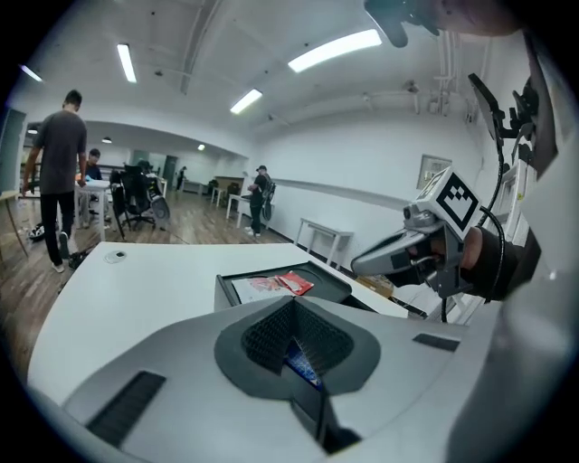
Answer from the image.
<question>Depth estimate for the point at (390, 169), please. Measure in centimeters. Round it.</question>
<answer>Roughly 176 cm from the viewpoint.</answer>
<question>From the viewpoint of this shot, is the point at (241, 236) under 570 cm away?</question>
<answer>Yes.</answer>
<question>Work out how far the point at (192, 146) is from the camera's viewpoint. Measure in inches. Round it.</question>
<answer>Approximately 153 in.</answer>
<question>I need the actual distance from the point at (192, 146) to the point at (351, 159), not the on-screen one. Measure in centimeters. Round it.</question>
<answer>approx 529 cm</answer>
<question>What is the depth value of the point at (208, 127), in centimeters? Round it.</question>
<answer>It's about 299 cm away.</answer>
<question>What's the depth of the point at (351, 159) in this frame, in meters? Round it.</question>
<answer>That's 2.20 m.</answer>
